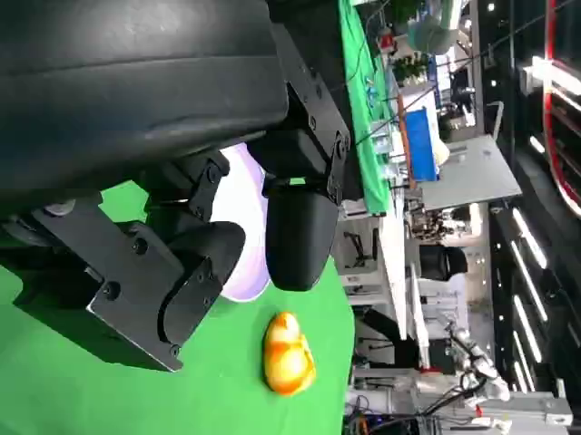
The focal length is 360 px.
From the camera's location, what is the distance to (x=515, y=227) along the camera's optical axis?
4.352m

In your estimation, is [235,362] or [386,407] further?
[386,407]

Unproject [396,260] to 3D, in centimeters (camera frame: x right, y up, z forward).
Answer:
(40.6, -16.9, 144.0)

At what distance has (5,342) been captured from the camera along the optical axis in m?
0.188

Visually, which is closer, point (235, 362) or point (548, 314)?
point (235, 362)

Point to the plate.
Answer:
(245, 208)

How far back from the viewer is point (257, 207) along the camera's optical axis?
0.477 metres

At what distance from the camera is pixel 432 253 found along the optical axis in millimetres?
3123

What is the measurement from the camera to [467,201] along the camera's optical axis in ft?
4.541

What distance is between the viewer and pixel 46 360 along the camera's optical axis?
20.5 cm

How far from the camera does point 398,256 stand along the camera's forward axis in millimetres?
1499

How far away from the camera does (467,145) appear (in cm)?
163.4

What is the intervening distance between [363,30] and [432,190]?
688 millimetres

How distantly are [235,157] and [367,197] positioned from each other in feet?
2.509

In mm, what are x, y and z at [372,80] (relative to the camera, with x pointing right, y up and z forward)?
(254, 458, 1171)

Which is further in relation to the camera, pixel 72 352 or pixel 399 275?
pixel 399 275

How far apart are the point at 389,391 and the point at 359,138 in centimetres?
222.1

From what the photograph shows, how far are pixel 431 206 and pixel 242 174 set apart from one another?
113.6 centimetres
